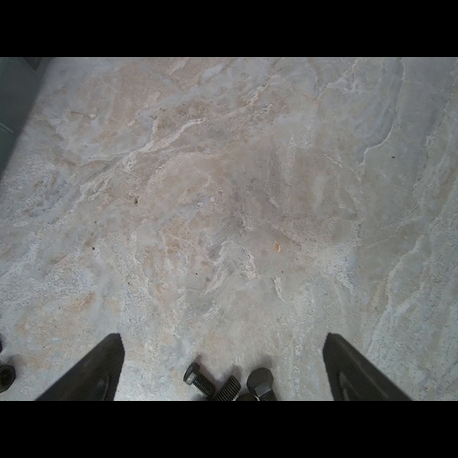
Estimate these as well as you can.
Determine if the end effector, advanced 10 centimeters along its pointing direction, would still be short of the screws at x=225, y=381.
No

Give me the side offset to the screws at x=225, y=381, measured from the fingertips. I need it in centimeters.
right 0.6

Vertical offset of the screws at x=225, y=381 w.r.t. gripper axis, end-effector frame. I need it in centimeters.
down 15.4

